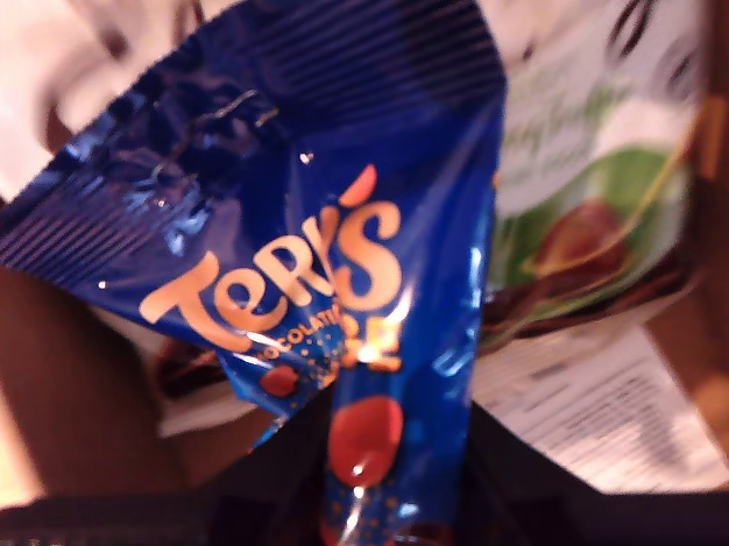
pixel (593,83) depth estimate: 13.2 centimetres
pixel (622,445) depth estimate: 18.9 centimetres
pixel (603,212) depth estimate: 14.2 centimetres
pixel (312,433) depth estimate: 9.9 centimetres
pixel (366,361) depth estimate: 8.4 centimetres
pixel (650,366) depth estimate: 18.6 centimetres
